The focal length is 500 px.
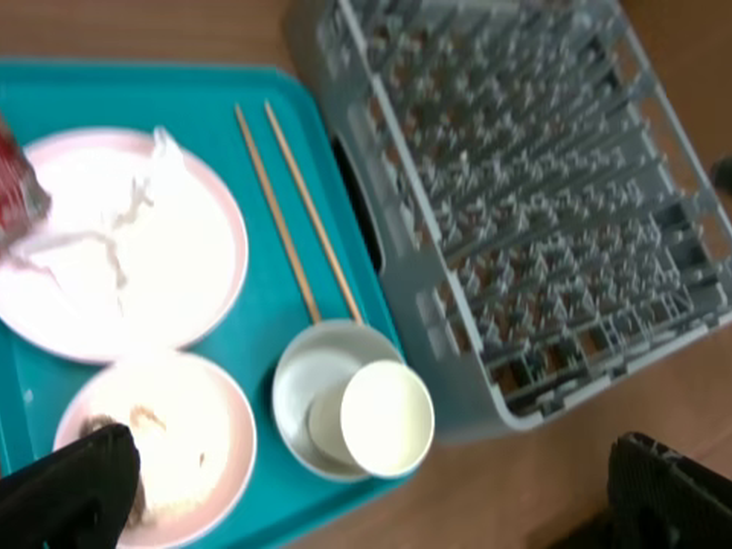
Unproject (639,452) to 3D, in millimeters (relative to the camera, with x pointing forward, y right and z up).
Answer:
(85, 48, -31)

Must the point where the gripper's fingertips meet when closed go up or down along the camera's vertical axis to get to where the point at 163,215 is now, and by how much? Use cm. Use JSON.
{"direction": "up", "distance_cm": 8.2}

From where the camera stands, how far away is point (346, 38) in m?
0.461

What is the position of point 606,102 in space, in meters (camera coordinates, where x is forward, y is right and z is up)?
(0.691, 0.340, 0.243)

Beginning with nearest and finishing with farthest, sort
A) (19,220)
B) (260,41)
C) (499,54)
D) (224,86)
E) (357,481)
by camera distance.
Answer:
(19,220)
(357,481)
(224,86)
(260,41)
(499,54)

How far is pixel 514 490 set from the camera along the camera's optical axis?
1.558 feet

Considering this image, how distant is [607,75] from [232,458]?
0.721 metres

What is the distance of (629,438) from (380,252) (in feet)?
1.253

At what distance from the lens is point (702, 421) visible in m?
0.636

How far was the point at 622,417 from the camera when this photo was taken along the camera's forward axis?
574mm

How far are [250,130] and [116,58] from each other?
12.9 cm

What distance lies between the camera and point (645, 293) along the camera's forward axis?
630mm

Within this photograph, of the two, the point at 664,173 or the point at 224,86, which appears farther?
the point at 664,173

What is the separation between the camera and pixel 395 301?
0.461 meters

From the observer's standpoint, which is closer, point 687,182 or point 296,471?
point 296,471

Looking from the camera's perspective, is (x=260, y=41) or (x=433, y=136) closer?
(x=260, y=41)

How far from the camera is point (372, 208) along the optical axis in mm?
466

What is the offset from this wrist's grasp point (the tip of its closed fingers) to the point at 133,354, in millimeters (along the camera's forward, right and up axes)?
(255, -164, -22)

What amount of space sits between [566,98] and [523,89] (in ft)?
0.306

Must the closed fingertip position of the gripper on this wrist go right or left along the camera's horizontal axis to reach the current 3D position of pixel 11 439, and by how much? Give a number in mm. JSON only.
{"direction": "left", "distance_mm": 222}

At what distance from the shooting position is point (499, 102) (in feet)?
1.947

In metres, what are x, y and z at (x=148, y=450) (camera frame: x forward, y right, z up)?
(0.335, -0.146, -0.119)

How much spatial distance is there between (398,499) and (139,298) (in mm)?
268

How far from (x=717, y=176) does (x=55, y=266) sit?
0.434m

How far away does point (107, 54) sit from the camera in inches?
17.28

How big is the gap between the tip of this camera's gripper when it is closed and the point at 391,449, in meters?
0.263

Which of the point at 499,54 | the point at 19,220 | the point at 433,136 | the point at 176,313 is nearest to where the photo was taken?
the point at 19,220
